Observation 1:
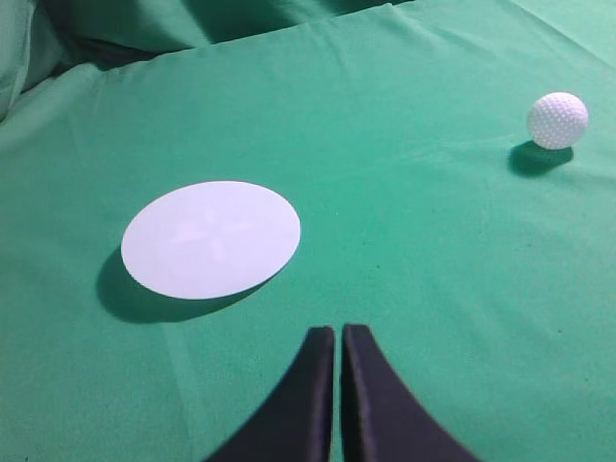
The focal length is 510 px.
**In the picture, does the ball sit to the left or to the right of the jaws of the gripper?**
Right.

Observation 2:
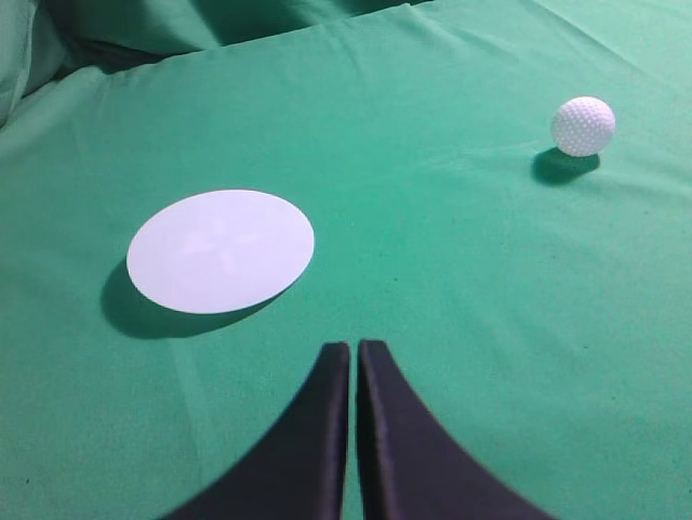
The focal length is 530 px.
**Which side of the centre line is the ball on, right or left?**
Right.

